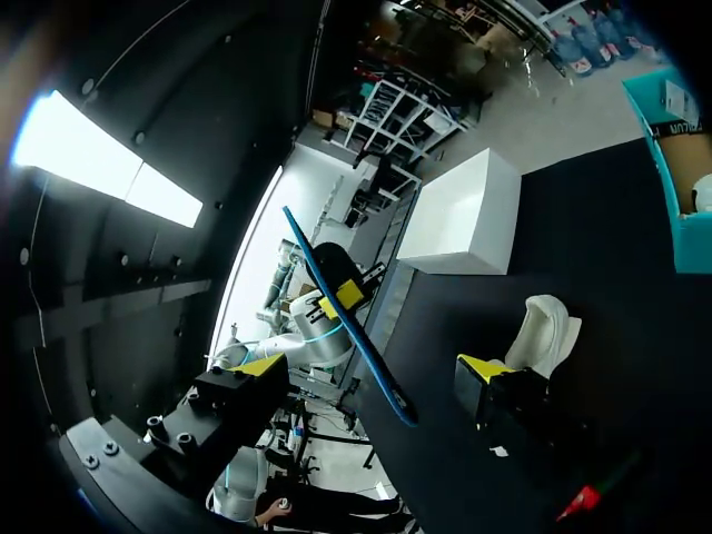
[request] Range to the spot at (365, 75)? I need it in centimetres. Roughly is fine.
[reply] 224 centimetres.
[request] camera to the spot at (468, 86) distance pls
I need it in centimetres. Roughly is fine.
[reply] 259 centimetres.
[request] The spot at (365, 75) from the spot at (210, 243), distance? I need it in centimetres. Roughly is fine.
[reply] 425 centimetres.
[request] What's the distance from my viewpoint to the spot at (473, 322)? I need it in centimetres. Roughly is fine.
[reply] 55 centimetres.
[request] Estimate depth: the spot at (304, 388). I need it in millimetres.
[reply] 2023 millimetres.
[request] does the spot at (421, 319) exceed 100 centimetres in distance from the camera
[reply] No.
